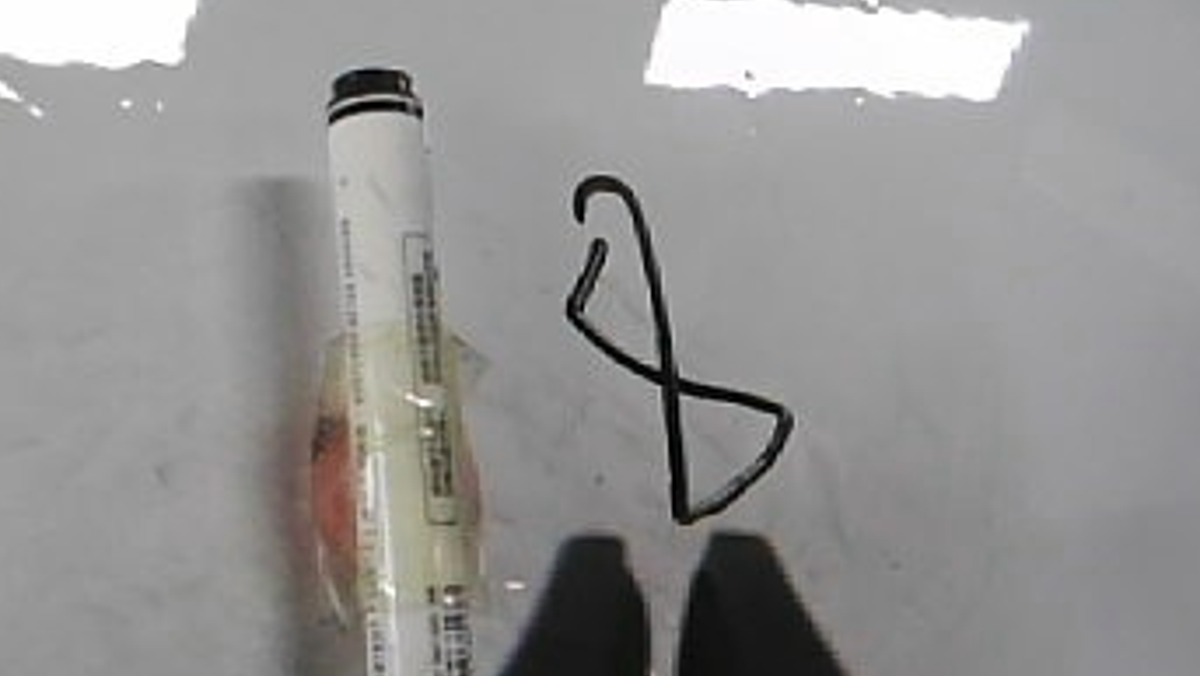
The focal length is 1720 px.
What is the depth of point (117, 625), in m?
0.232
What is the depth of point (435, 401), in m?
0.262
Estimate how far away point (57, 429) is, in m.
0.236
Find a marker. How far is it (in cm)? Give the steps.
Position in the image: (411, 502)
Edges: (352, 447), (460, 440)
Size in the image = √((460 − 352)² + (447 − 440)²) = 108 px
Physical size ≈ 1.6 cm
Depth = focal length × physical size ÷ size in the image = 1720 × 1.6 ÷ 108 = 25.5 cm
